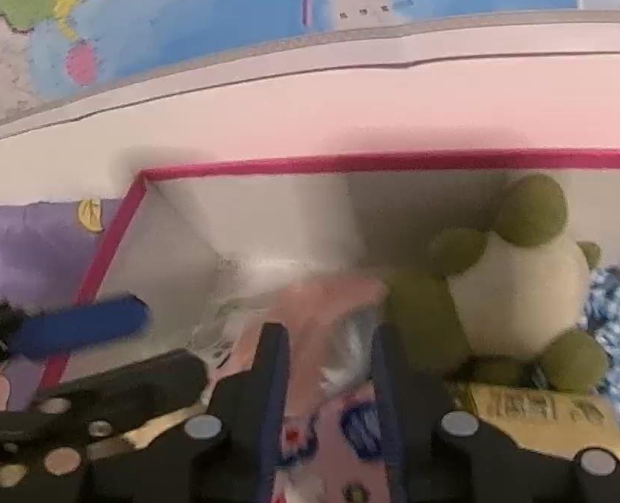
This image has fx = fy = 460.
Q: Of the spot at 163,41 and the spot at 558,18, which is a longer way from the camera?
A: the spot at 163,41
Q: the camera and the spot at 127,210 less than 6 inches apart?
A: nope
Q: Give me the depth of the spot at 592,262. Give it in inches.
A: 7.5 inches
Q: Let me know the depth of the spot at 353,177. Give it in inches.
A: 8.0 inches
